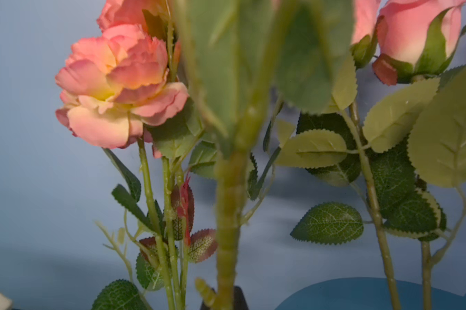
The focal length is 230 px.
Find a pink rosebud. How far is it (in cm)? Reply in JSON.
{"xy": [116, 95], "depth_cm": 11.6}
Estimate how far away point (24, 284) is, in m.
0.351
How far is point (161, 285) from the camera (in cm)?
15.7
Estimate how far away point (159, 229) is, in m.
0.149
